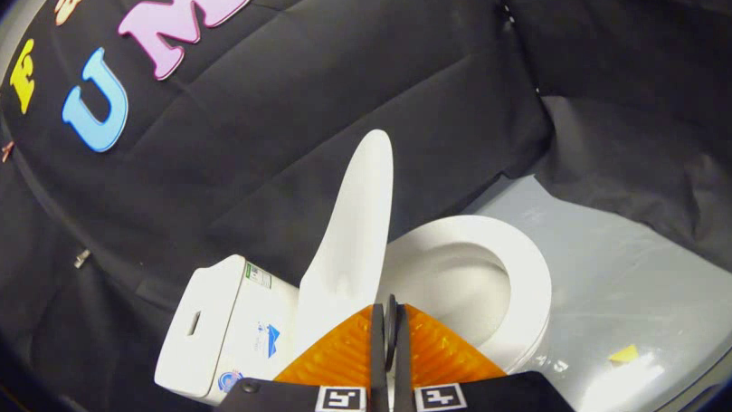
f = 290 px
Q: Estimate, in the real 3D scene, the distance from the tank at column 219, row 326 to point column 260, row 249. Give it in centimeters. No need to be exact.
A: 61 centimeters
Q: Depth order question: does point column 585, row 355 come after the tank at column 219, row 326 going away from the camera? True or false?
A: True
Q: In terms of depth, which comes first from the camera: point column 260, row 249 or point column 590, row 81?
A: Point column 590, row 81
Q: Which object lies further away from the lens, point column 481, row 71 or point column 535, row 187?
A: Point column 535, row 187
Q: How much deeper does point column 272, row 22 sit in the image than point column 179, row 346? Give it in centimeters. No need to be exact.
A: 15 centimeters
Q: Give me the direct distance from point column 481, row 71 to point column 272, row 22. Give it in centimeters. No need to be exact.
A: 60 centimeters
